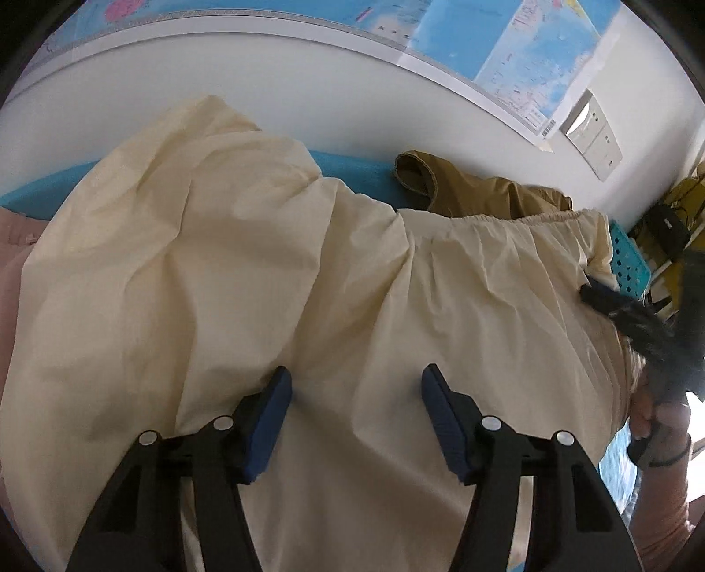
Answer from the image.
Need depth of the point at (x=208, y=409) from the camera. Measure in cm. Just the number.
8.3
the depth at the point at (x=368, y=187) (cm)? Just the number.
23.9
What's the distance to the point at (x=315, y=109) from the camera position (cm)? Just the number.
18.3
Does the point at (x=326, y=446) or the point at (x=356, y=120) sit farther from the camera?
point at (x=356, y=120)
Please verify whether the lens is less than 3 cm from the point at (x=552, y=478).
No
